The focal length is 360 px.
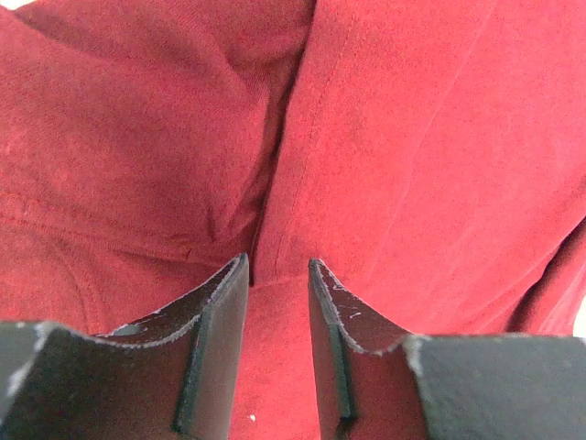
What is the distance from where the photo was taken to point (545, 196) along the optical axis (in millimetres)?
271

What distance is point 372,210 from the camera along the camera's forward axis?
0.582ft

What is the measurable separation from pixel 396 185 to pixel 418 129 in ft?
0.09

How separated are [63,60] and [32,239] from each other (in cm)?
5.9

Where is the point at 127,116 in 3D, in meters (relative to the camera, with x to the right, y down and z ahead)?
(-0.050, -0.032, 0.109)

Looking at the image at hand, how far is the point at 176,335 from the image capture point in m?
0.07

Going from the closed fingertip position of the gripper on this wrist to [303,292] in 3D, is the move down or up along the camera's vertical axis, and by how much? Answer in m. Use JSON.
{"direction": "down", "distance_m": 0.020}

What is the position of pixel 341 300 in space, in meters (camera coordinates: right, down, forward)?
(0.013, 0.021, 0.096)

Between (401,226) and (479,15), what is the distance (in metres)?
0.11

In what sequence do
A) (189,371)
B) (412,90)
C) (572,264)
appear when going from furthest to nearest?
(572,264) > (412,90) > (189,371)

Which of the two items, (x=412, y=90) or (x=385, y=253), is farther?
(x=385, y=253)

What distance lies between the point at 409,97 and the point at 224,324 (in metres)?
0.12

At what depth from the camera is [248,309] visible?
0.18 metres

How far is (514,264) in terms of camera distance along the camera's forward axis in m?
0.28

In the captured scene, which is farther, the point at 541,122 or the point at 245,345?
the point at 541,122

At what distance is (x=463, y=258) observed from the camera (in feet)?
0.82

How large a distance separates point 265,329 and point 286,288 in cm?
2.5

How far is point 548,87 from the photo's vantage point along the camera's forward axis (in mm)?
224

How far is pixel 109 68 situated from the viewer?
105 mm

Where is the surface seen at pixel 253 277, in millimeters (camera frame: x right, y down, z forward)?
(-18, 25, 166)

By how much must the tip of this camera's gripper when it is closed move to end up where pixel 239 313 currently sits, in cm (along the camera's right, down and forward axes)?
(-1.3, 1.6, -1.8)

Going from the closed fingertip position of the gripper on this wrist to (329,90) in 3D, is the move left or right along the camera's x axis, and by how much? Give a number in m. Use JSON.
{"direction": "right", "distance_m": 0.021}

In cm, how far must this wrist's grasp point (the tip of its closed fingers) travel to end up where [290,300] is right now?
4.6

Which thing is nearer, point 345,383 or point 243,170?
point 345,383

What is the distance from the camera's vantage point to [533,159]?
24.5 centimetres

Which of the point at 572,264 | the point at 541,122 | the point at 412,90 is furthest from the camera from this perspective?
the point at 572,264

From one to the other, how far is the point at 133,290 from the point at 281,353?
94 mm
